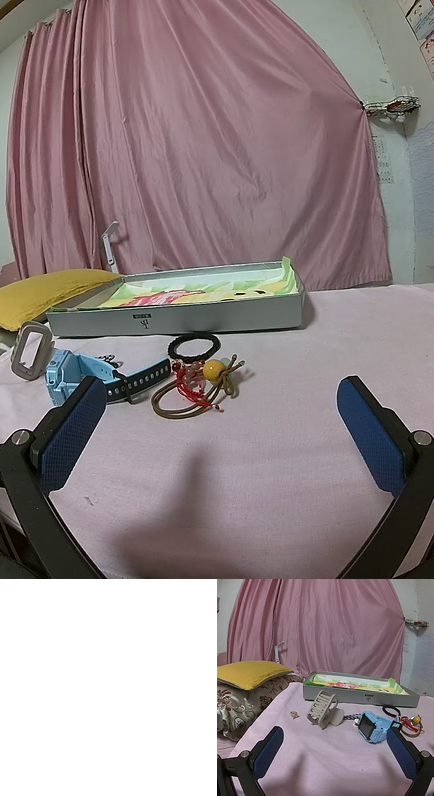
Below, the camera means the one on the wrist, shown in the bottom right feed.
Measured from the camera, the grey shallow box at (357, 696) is 29.7 centimeters away.
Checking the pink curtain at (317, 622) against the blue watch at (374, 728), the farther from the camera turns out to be the pink curtain.
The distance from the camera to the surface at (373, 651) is 133.3 centimeters.
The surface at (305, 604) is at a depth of 123.7 centimeters.
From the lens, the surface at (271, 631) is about 130.9 centimeters away.
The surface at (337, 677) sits 53.4 centimeters from the camera.
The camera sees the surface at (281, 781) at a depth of 10.0 centimeters.
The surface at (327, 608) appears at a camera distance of 123.3 centimeters.
